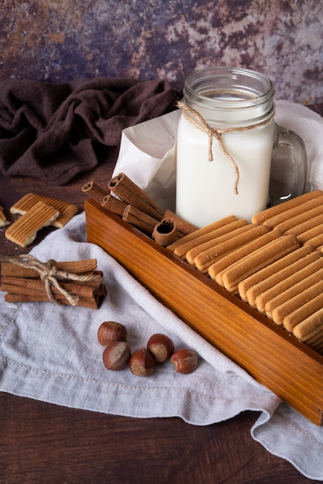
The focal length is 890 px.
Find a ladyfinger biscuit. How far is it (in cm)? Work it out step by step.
Location: (258, 260)
Edges: (223, 283), (295, 237)
Size in the image = sqrt((295 - 223)^2 + (283 - 237)^2) = 85 px
Real size: about 6.4 cm
Distance from the camera = focal length * real size / size in the image = 890 * 6.4 / 85 = 67.0 cm
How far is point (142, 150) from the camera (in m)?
0.796
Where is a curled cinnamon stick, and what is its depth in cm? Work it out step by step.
Location: (134, 195)
Edges: (111, 178), (161, 217)
Size in the image = sqrt((161 - 111)^2 + (217 - 178)^2) = 63 px
Real size: about 5.2 cm
Distance from the camera = focal length * real size / size in the image = 890 * 5.2 / 63 = 73.5 cm
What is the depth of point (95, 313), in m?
0.721
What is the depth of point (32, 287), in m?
0.719
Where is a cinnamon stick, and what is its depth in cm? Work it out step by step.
Location: (45, 299)
Edges: (5, 296), (97, 304)
Size in the image = sqrt((97 - 5)^2 + (304 - 296)^2) = 92 px
Real size: about 7.6 cm
Distance from the camera = focal length * real size / size in the image = 890 * 7.6 / 92 = 73.5 cm
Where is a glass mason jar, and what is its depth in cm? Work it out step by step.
Location: (230, 146)
Edges: (229, 214), (233, 67)
Size in the image = sqrt((233 - 229)^2 + (214 - 67)^2) = 147 px
Real size: about 11.9 cm
Distance from the camera = focal length * real size / size in the image = 890 * 11.9 / 147 = 72.0 cm
